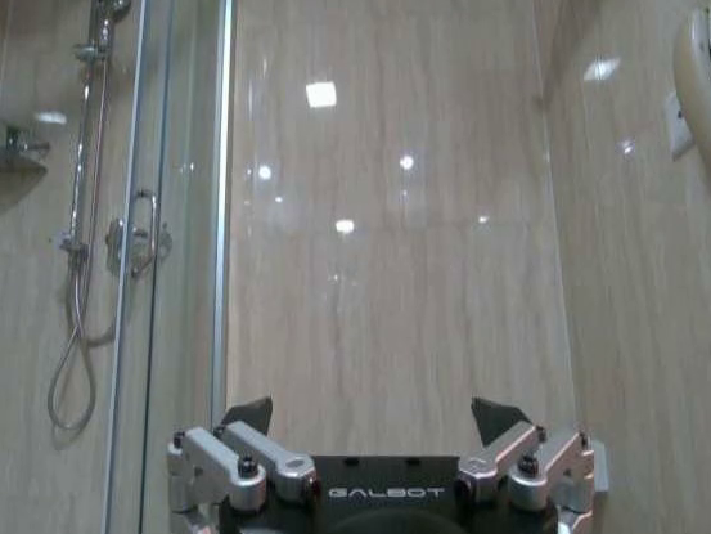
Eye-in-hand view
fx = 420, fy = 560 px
Question: Are the camera and the spot at pixel [166, 27] separated by more than 2 feet?
[A] No
[B] Yes
Answer: [B] Yes

Question: how far away is the spot at pixel [22, 179] from the spot at pixel [207, 257]
[A] 4.1 feet
[B] 2.5 feet
Answer: [B] 2.5 feet

Question: Distance between the spot at pixel [401, 176] and the spot at pixel [613, 101] please
[A] 2.1 feet
[B] 4.0 feet
Answer: [A] 2.1 feet

Question: How far is the spot at pixel [301, 257] from me, looking through this camera?
[A] 4.6 feet
[B] 3.1 feet
Answer: [A] 4.6 feet

Question: distance the spot at pixel [301, 257] and the spot at pixel [368, 148]
[A] 1.2 feet
[B] 3.9 feet
[C] 7.1 feet
[D] 2.2 feet
Answer: [A] 1.2 feet

